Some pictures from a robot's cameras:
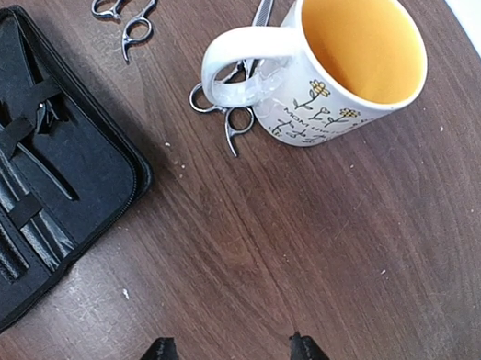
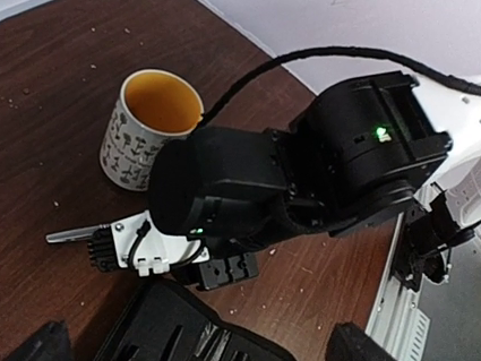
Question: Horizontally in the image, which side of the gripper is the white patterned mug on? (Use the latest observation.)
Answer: left

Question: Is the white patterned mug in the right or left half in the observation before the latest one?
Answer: right

